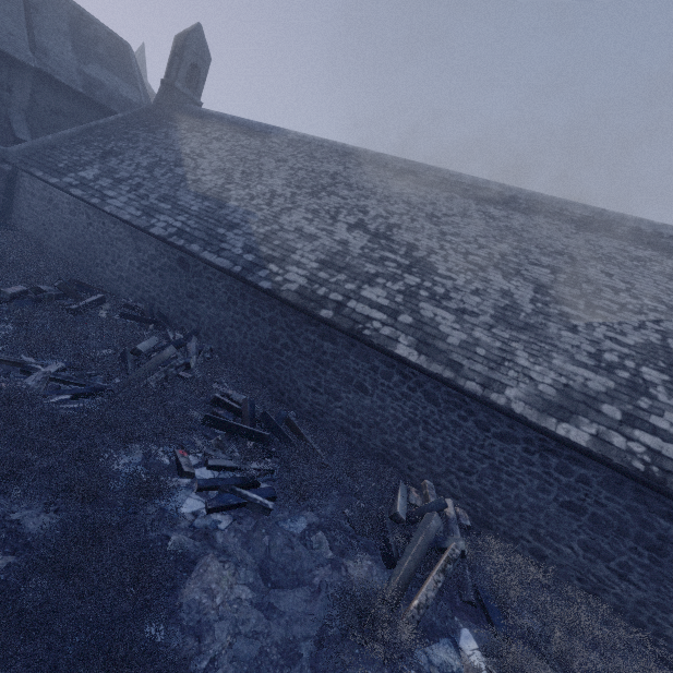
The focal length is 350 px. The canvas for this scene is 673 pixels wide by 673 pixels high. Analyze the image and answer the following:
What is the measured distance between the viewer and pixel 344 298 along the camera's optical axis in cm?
912

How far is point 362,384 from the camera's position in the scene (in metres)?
8.45

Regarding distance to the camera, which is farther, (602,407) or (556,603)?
(602,407)

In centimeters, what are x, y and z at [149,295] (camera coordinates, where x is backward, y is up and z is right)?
(-1173, 140, -631)

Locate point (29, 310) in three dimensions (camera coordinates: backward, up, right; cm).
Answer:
(-881, 67, -783)

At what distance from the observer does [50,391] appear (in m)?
6.24

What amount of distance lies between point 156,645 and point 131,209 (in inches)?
511

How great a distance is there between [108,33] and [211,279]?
863 inches

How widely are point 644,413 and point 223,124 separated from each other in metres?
20.0

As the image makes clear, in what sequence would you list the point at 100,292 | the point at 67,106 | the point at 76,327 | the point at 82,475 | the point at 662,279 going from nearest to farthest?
the point at 82,475
the point at 76,327
the point at 662,279
the point at 100,292
the point at 67,106

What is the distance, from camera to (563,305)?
8.93 m

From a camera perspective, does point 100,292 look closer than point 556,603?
No

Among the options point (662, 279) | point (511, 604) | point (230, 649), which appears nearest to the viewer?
point (230, 649)

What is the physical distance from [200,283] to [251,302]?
6.89ft

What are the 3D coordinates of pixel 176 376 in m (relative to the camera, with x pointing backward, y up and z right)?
(-8.35, -0.97, -3.87)

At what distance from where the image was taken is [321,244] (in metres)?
10.7

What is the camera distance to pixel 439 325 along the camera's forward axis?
8.43m

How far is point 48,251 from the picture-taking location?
542 inches

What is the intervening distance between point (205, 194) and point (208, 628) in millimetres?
12897

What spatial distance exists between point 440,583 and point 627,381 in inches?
223

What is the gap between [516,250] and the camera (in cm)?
1060

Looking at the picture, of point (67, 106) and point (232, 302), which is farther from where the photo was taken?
point (67, 106)

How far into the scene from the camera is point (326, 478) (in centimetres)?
693
